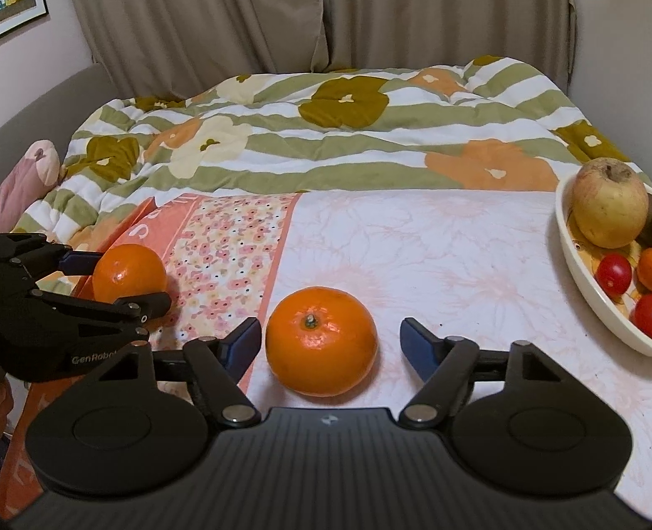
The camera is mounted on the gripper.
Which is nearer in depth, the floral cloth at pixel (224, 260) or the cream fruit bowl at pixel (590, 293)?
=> the cream fruit bowl
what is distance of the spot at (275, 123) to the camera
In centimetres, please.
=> about 77.9 cm
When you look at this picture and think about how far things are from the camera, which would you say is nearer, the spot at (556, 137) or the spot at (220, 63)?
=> the spot at (556, 137)
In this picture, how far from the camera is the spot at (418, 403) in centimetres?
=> about 6.3 cm
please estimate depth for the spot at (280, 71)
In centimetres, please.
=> about 103.2 cm
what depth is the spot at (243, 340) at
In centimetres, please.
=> about 11.8 cm
